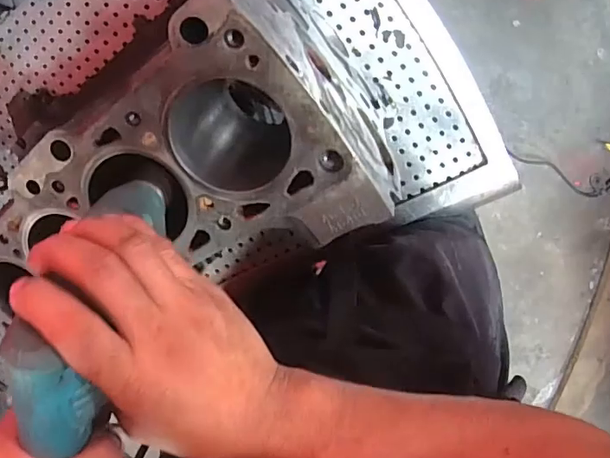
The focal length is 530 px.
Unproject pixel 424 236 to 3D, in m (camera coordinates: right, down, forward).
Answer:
(0.127, 0.004, 0.556)

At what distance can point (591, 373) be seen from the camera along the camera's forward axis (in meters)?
1.44

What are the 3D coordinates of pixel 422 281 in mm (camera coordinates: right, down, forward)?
(111, 44, 492)

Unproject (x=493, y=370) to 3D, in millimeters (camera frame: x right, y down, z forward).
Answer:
(171, 113, 439)

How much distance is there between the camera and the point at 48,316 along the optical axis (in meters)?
0.20

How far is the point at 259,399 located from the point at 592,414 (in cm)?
170.5

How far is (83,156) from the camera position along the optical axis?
32.3 centimetres

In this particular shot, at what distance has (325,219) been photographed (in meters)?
0.32

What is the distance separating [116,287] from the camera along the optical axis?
21.7 cm

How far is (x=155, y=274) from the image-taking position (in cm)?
23.6

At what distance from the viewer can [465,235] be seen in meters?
0.58

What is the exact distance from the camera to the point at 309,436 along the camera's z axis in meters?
0.25

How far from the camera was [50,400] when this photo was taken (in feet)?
0.68
